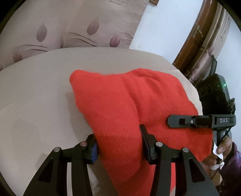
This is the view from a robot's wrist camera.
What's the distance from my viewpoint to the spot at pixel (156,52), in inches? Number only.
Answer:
23.3
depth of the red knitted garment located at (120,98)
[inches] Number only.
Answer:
5.1
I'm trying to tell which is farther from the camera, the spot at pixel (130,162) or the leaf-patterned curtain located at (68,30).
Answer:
leaf-patterned curtain located at (68,30)
